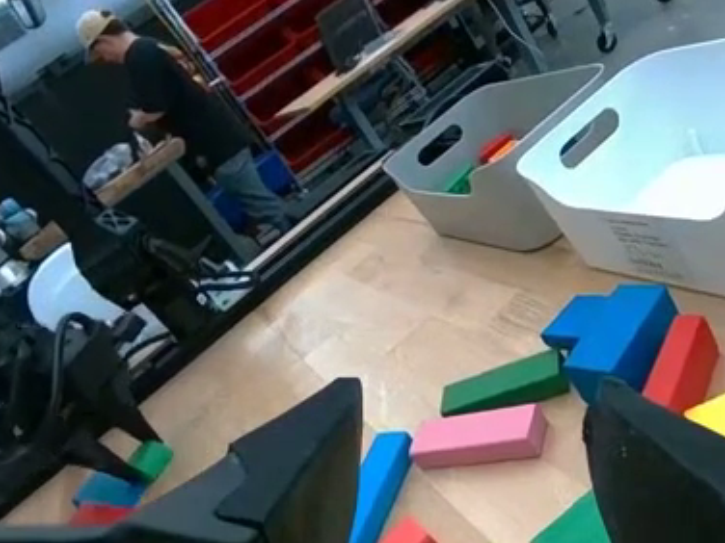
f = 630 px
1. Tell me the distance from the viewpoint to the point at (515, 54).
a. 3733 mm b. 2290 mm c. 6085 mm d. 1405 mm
a.
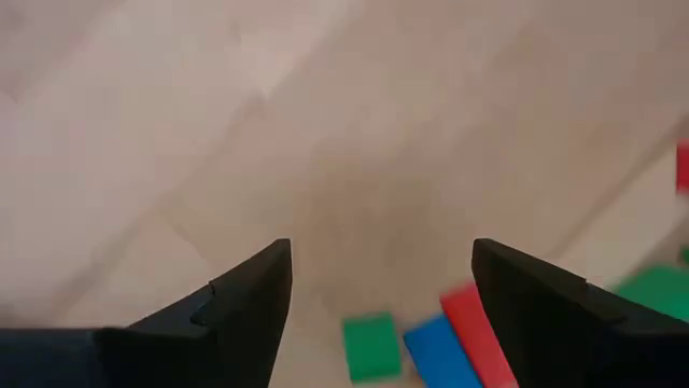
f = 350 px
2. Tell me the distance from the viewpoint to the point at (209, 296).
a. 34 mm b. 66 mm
b.
